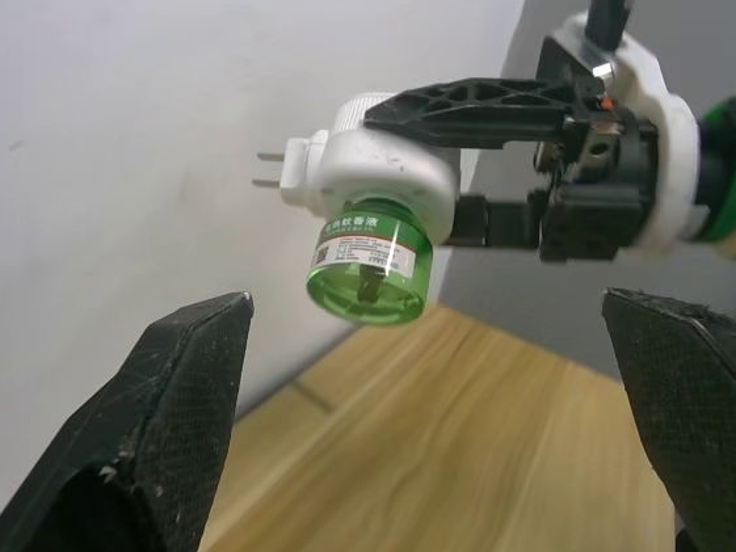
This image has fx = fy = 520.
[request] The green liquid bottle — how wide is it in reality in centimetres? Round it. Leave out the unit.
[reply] 4
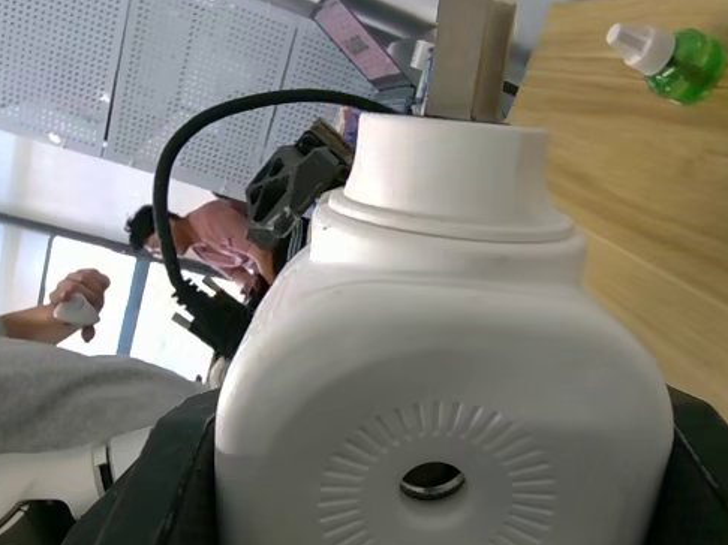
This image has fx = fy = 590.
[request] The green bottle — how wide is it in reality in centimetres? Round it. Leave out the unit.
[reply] 4
